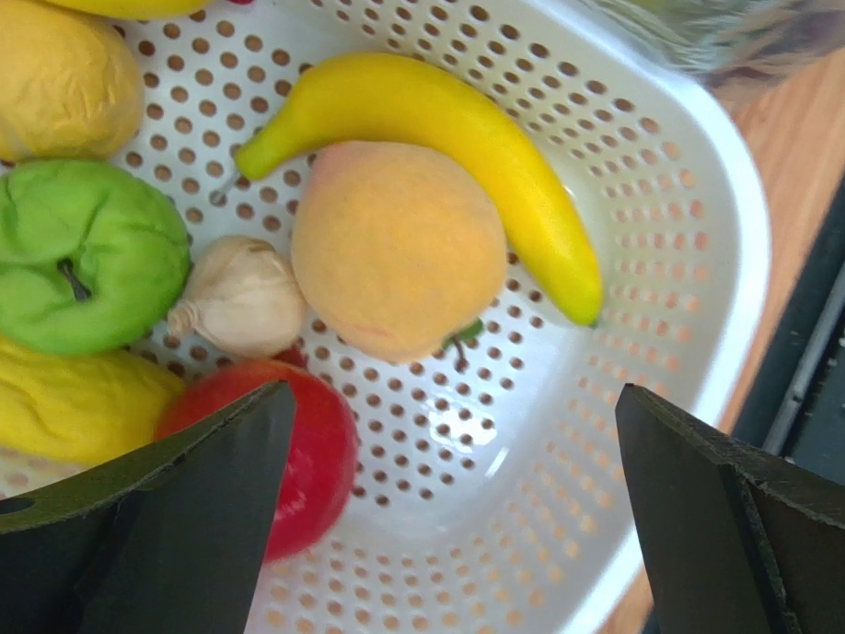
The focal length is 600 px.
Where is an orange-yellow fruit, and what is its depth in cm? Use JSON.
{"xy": [399, 252], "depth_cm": 19.5}
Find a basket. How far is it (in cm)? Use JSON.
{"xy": [476, 558], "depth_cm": 26.3}
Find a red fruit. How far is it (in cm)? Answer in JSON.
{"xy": [321, 463], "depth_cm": 20.7}
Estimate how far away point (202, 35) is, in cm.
23.9
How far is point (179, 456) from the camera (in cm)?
9.6
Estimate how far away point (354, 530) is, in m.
0.28
